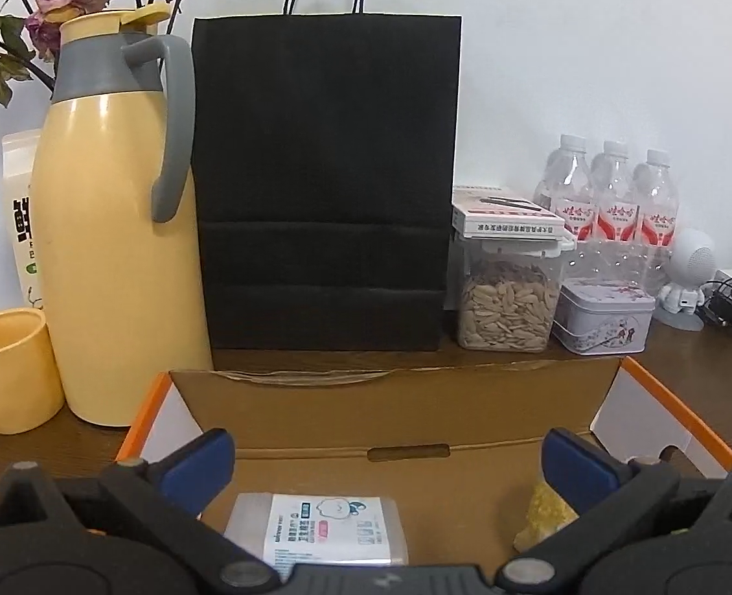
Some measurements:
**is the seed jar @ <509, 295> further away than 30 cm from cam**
yes

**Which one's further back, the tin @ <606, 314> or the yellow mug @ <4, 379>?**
the tin

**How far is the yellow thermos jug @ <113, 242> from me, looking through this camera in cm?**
about 30.0 cm

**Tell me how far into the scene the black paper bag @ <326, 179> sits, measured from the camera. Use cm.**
about 43.8 cm

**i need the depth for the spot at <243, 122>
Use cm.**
about 42.0 cm

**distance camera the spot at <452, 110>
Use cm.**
about 40.6 cm

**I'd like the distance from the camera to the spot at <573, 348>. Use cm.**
about 48.5 cm

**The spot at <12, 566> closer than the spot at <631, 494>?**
yes

